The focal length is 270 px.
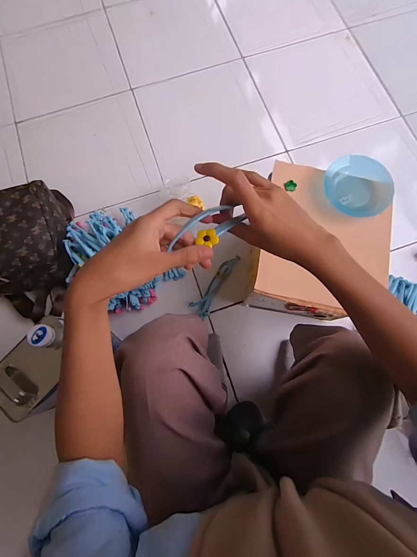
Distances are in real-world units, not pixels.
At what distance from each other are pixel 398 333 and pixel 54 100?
1.12m

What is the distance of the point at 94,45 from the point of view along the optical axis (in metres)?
0.94

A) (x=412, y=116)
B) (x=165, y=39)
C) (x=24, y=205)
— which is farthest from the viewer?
(x=412, y=116)

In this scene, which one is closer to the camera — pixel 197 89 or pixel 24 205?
pixel 24 205

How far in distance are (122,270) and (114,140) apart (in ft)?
2.61

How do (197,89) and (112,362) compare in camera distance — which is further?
(197,89)

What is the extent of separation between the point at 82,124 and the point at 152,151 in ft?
0.83

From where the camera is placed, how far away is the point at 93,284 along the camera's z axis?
227 millimetres

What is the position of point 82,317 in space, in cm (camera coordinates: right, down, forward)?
(-10.6, 3.2, 22.8)

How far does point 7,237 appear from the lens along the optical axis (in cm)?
63.0

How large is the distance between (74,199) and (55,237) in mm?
202

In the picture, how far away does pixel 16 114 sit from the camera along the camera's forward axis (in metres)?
0.88

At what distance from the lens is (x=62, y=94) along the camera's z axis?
35.17 inches

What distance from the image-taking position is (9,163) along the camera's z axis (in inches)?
33.47

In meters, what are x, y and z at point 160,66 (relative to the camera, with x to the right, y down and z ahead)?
(-0.165, -0.737, 0.945)

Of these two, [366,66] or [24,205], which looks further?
[366,66]

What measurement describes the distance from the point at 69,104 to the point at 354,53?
97.2 centimetres

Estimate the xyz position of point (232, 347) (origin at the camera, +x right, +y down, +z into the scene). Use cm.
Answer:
(6.4, 18.2, 71.6)

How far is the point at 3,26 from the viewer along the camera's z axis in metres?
0.96

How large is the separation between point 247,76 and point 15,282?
92.5 centimetres

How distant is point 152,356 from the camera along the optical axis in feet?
1.11

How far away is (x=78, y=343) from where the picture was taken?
0.24 metres

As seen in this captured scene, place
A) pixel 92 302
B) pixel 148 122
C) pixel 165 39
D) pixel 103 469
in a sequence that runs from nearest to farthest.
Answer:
pixel 92 302 < pixel 103 469 < pixel 148 122 < pixel 165 39
